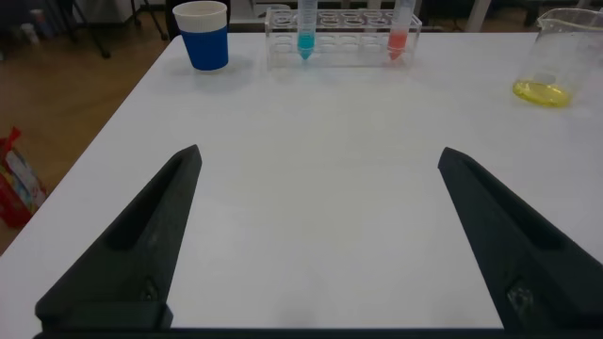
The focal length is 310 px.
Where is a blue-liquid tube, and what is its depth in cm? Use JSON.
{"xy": [304, 50], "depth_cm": 48.3}
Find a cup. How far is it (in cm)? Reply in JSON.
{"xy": [208, 34], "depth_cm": 43.8}
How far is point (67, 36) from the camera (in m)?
2.57
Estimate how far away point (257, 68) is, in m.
0.50
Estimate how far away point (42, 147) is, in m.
1.49
